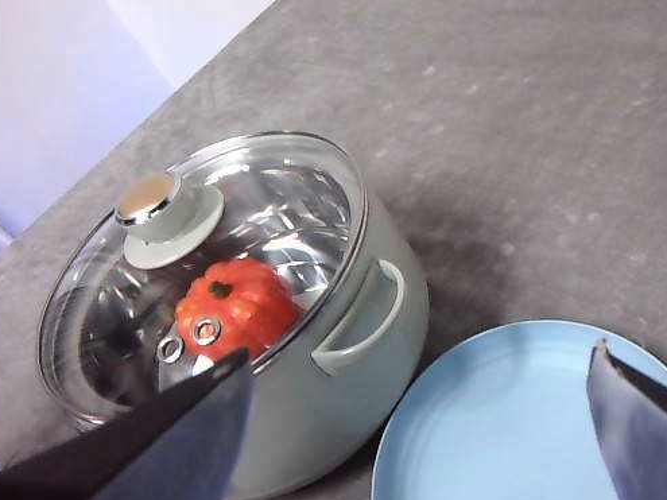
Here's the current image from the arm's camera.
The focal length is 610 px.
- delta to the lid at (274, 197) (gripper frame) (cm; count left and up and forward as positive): +12, -7, +36
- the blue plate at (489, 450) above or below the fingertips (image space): below
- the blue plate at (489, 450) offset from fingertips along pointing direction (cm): 20
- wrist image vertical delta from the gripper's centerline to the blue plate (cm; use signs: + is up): -19
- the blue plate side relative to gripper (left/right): right
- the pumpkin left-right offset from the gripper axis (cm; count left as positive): +12
